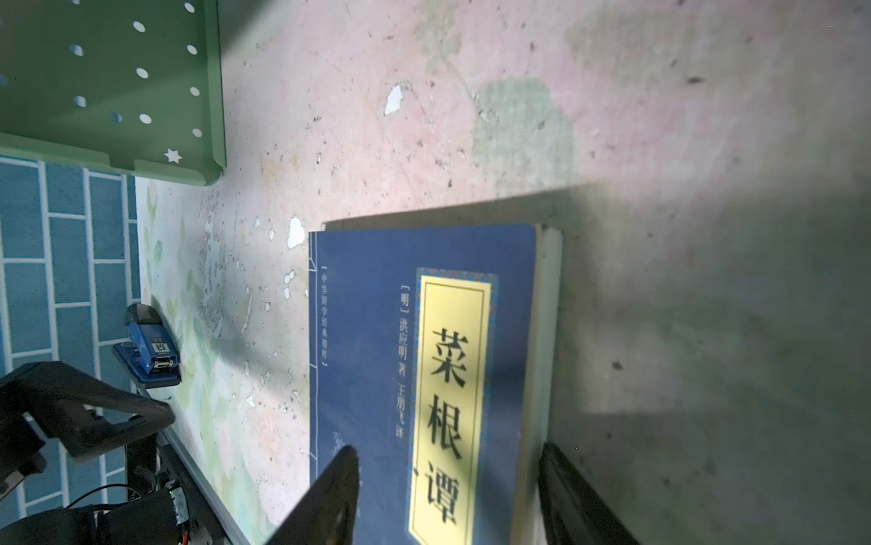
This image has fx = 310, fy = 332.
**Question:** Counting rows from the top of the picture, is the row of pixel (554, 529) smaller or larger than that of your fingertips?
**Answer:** Larger.

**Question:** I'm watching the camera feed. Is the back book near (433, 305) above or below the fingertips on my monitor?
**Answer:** Above.

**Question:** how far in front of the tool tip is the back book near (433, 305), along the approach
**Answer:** About 2.5 centimeters.

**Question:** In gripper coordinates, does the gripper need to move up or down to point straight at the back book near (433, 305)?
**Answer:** Up.

